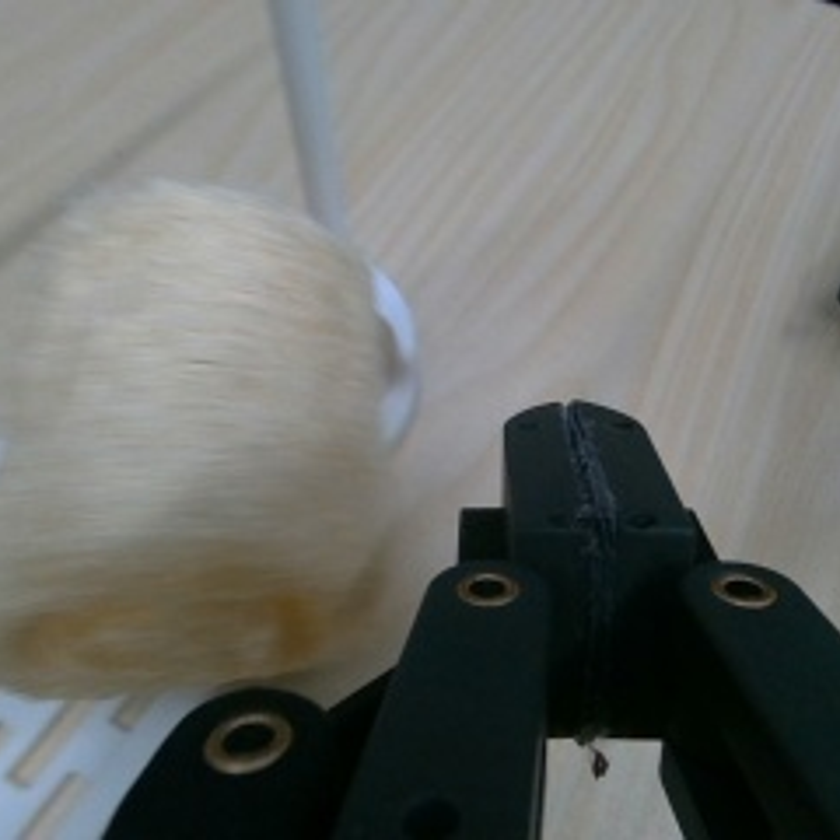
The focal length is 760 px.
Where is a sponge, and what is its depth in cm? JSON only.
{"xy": [173, 533], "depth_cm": 11.1}
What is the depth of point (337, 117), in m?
0.242
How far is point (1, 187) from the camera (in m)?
0.214
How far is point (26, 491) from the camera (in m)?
0.108
